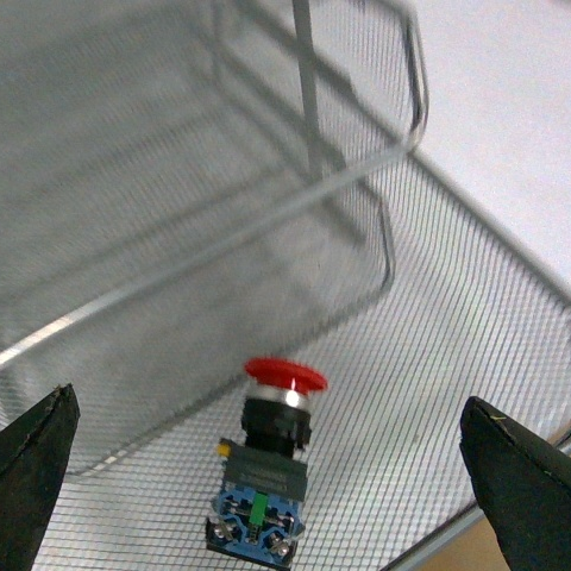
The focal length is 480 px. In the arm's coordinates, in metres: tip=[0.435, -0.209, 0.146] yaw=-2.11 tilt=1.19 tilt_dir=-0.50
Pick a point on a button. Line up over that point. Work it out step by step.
Button: at (271, 477)
Going straight down, the gripper lands at: (256, 523)
Offset right in the image ≈ 0.008 m
Offset up in the image ≈ 0.018 m
Image right, in the arm's axes = (cos(yaw), sin(yaw)) = (cos(-2.11), sin(-2.11)) = (-0.513, -0.858)
Image up, in the arm's axes = (-sin(yaw), cos(yaw)) = (0.858, -0.513)
Move = offset right × image right + offset up × image up = 0.008 × (-0.513, -0.858) + 0.018 × (0.858, -0.513) = (0.011, -0.016) m
Goal = tip + move = (0.435, -0.209) + (0.011, -0.016) = (0.446, -0.225) m
Length of the move = √(0.011² + (-0.016)²) = 0.019 m
Already lined up (within 0.02 m)? 0.019 < 0.02, so yes
